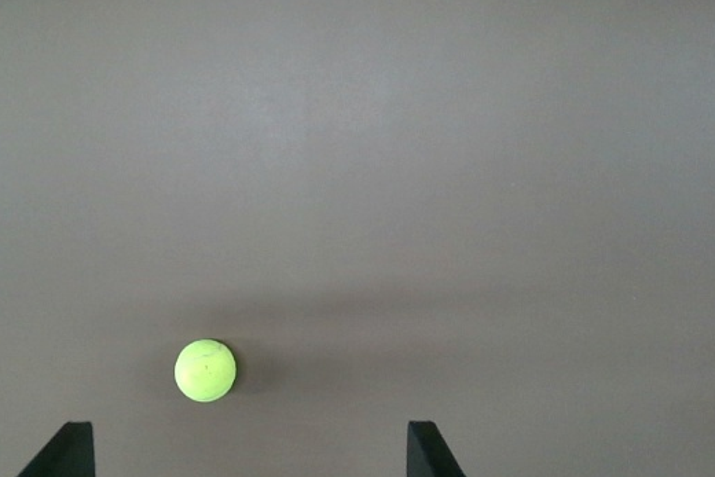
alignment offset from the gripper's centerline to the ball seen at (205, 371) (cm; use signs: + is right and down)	[-7.6, 12.1]
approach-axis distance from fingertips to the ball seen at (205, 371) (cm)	39.0
